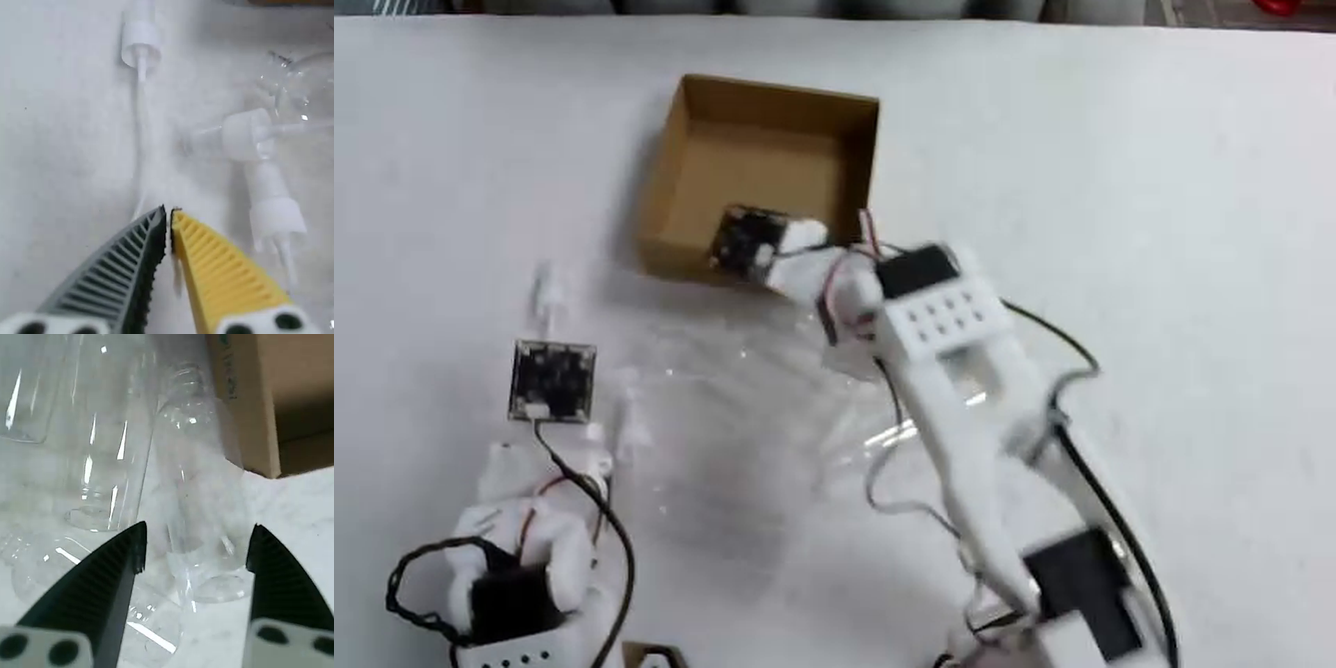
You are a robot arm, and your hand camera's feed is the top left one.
In camera coordinates, point x=135, y=32 has a depth of 7.5 in.
The depth of point x=119, y=85 is 7.8 in.
Between point x=239, y=211 and point x=73, y=123, the greater distance from the camera belongs to point x=73, y=123.
Taking depth into account, point x=119, y=85 and point x=73, y=123 are 1.4 in apart.
Between point x=239, y=211 and point x=146, y=51, the distance is 4.3 in.
Point x=36, y=23 is at a depth of 9.3 in.
